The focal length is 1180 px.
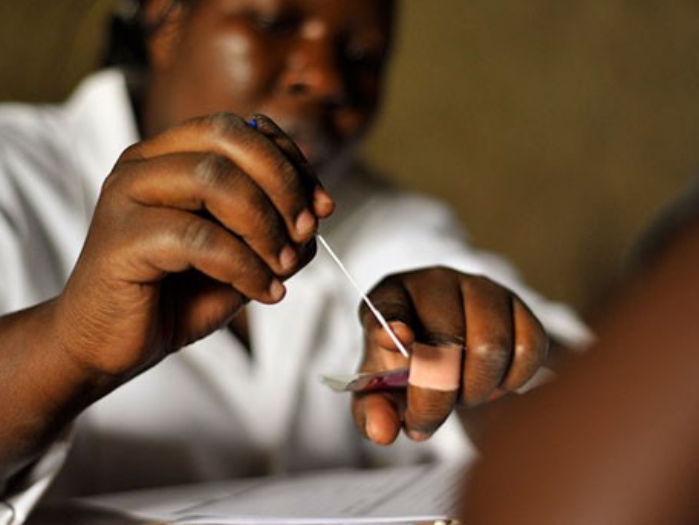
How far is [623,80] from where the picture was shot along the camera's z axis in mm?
2220

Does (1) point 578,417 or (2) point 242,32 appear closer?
(1) point 578,417

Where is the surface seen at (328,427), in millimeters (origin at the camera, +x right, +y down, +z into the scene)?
(-22, 167, 1201)

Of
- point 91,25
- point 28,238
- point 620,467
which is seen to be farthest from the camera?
point 91,25

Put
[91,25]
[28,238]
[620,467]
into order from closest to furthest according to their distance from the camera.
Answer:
[620,467], [28,238], [91,25]

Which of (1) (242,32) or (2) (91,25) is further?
(2) (91,25)

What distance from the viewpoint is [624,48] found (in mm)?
2215

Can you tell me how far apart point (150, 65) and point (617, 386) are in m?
1.15

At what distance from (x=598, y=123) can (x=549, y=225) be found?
214mm

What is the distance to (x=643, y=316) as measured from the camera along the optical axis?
260 millimetres

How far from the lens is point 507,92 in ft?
7.30

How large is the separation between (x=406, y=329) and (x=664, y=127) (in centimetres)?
169

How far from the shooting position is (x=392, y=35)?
49.9 inches

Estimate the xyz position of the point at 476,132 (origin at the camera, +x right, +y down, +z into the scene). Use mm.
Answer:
(238, -244, 2220)

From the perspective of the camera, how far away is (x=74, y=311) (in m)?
0.64

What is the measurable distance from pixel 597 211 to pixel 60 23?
103 cm

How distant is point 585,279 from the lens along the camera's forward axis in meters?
2.22

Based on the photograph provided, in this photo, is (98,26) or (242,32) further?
(98,26)

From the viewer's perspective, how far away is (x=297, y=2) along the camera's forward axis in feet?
3.85

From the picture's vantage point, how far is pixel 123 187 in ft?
2.00

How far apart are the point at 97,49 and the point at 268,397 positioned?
94 cm

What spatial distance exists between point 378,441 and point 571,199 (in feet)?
5.46

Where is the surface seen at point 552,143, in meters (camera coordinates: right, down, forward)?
(0.38, -0.22, 2.22)
